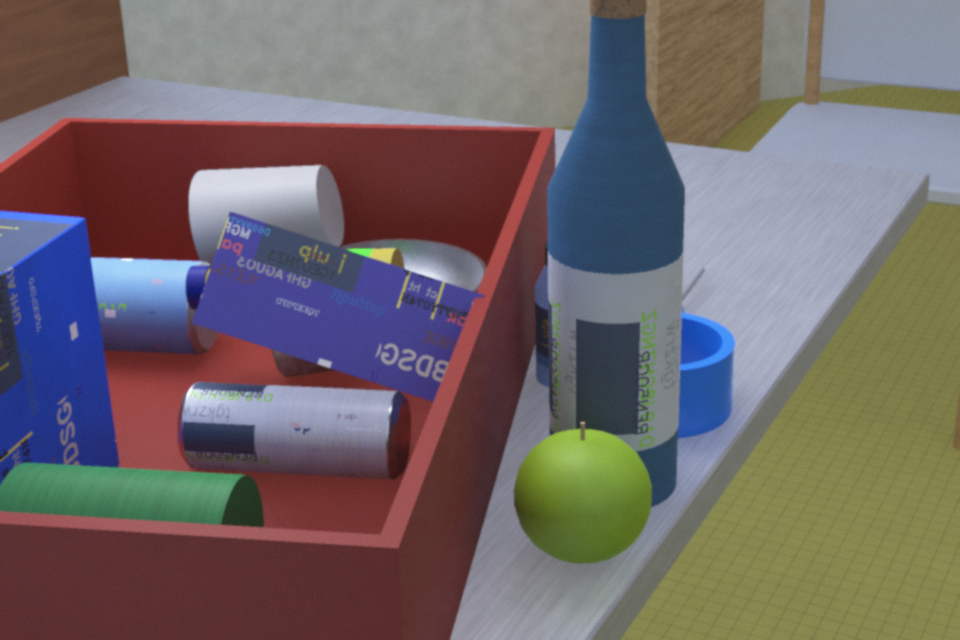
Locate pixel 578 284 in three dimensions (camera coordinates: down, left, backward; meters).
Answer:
(-0.019, -0.054, -0.839)

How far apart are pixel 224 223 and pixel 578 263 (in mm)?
394

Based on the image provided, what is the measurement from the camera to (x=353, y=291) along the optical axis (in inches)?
34.49

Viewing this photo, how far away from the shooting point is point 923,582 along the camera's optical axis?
2230 mm

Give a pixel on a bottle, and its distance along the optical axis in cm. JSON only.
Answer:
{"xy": [617, 258], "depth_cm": 82.5}

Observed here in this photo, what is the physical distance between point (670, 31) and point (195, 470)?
9.586 feet

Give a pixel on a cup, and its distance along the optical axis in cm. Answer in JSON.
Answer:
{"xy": [267, 201], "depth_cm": 114.0}

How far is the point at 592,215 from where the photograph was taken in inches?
32.23

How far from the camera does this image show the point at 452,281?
116.6 cm

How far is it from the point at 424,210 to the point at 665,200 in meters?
0.419

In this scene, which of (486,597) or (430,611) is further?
(486,597)

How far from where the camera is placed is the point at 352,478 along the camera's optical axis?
0.929 meters

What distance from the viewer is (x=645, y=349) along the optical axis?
2.789 feet

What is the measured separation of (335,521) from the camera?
34.81 inches

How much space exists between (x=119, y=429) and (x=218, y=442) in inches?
4.50

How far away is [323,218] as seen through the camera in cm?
114.5

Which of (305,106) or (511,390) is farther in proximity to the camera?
(305,106)

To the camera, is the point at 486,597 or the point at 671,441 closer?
the point at 486,597

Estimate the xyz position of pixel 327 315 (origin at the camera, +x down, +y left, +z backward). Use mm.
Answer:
(-3, 87, -874)
